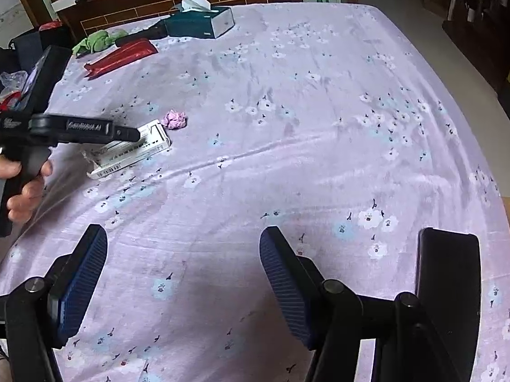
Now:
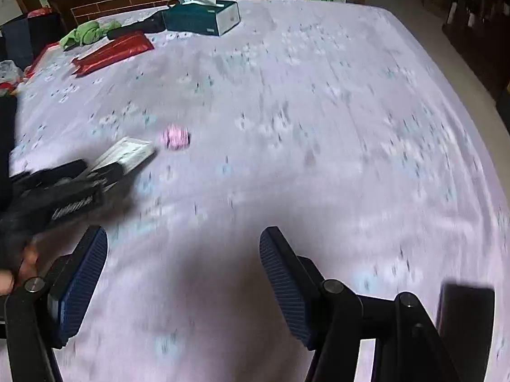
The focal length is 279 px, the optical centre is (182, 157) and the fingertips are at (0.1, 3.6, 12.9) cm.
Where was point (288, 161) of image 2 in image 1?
[270, 133]
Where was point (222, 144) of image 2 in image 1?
[214, 123]
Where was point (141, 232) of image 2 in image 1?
[143, 193]
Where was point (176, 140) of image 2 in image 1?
[175, 122]
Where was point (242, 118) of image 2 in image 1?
[232, 103]
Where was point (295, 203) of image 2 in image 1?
[275, 164]
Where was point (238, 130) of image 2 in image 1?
[228, 112]
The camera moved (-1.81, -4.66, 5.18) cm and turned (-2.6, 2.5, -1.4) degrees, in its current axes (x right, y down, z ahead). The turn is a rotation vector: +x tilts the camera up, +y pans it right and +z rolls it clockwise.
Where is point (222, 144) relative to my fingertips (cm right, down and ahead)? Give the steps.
Match in image 1: (214, 123)
Lens distortion: small
With the camera's turn undone = (214, 123) rotated by (2.6, -2.5, 1.4) degrees = (203, 111)
Disparity in y = 111 - 144 = -33 px
Pixels from centre = 111 - 157 = -46 px
Depth = (focal length · move down - pixels from centre · move ahead) / disparity = (279 · (-4.66) - (-46) · 5.18) / (-33) = (-1300.14 - (-238.28)) / (-33) = -1061.86 / (-33) = 32.2 cm
Right of the camera = (x - centre x) · depth / focal length = (222 - 182) · 32.2 / 279 = 4.6 cm
Down from the camera = (y - centre y) · depth / focal length = (144 - 157) · 32.2 / 279 = -1.5 cm
From the fingertips = (right, down, depth) - fingertips = (4.6, -1.5, 32.2) - (0.1, 3.6, 12.9) = (4.5, -5.1, 19.3) cm
Would the fingertips close on that exact spot? no
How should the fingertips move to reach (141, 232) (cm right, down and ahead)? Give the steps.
Match in image 1: (143, 193)
Lens distortion: small
With the camera's turn undone = (143, 193) rotated by (2.6, -2.5, 1.4) degrees = (130, 179)
Disparity in y = 179 - 232 = -53 px
Pixels from centre = 179 - 157 = 22 px
Depth = (focal length · move down - pixels from centre · move ahead) / disparity = (279 · (-4.66) - 22 · 5.18) / (-53) = (-1300.14 - 113.96) / (-53) = -1414.1 / (-53) = 26.7 cm
Right of the camera ≈ -4.1 cm
Down from the camera ≈ 7.5 cm
From the fingertips = (right, down, depth) - fingertips = (-4.1, 7.5, 26.7) - (0.1, 3.6, 12.9) = (-4.2, 3.9, 13.8) cm
Would the fingertips close on that exact spot? no
